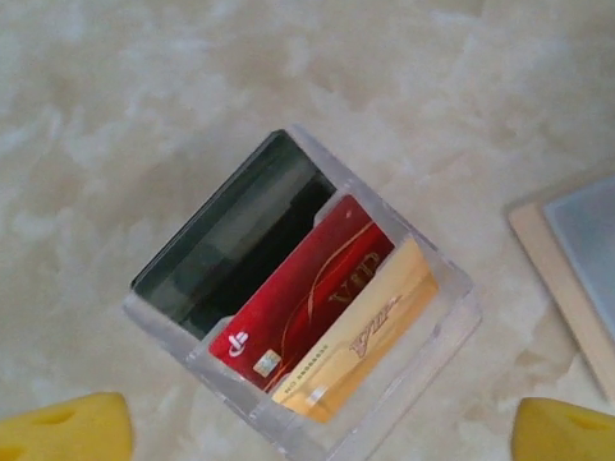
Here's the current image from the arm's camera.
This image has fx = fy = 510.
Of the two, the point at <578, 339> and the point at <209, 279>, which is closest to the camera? The point at <209, 279> is nearer.
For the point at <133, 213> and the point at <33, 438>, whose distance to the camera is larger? The point at <133, 213> is further.
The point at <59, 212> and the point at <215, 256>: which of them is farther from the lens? Probably the point at <59, 212>.
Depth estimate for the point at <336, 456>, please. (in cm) Somewhere near 23.5cm.
